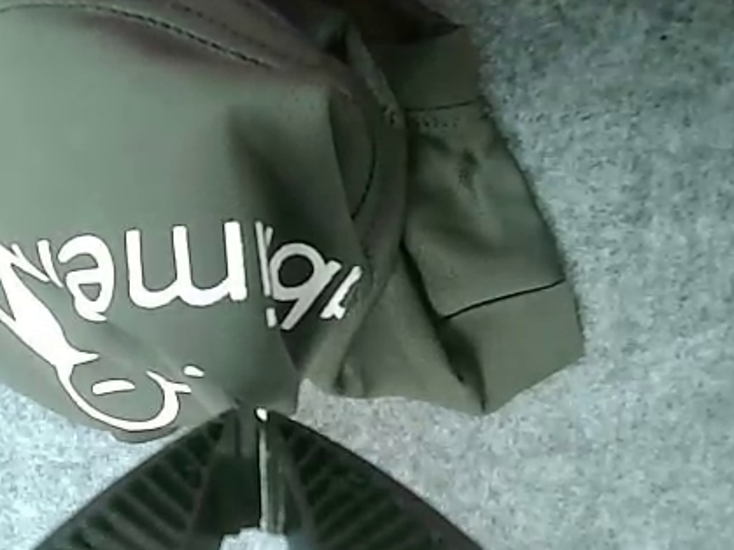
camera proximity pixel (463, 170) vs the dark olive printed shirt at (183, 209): the dark olive printed shirt at (183, 209)
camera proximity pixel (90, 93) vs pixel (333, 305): pixel (90, 93)
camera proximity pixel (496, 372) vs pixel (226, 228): pixel (226, 228)
